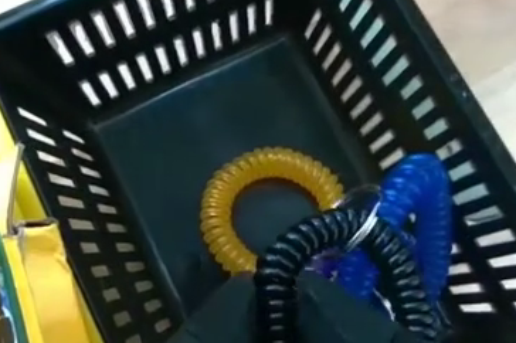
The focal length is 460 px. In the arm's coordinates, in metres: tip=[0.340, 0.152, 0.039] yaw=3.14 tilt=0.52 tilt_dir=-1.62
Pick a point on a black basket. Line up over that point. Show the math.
Black basket: at (210, 53)
Where the gripper would land: (277, 287)
Gap right in the picture ≈ -0.018 m
Gap up in the picture ≈ 0.084 m
Picture right, in the arm's axes = (cos(yaw), sin(yaw)) = (cos(3.14), sin(3.14)) = (-1.000, 0.002)
Picture up, in the arm's axes = (-sin(yaw), cos(yaw)) = (-0.002, -1.000)
Move = gap right · picture right + gap up · picture up = -0.018 · (-1.000, 0.002) + 0.084 · (-0.002, -1.000) = (0.018, -0.084) m
Goal = tip + move = (0.340, 0.152) + (0.018, -0.084) = (0.358, 0.068) m
Length of the move = √(0.018² + (-0.084)²) = 0.086 m
Lined up before the move (within 0.02 m)? 0.086 ≥ 0.02, so no
